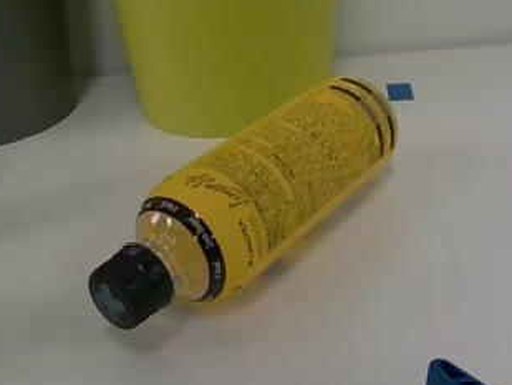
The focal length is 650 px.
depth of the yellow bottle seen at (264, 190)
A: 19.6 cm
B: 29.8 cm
B
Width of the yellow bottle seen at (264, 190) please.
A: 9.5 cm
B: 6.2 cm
B
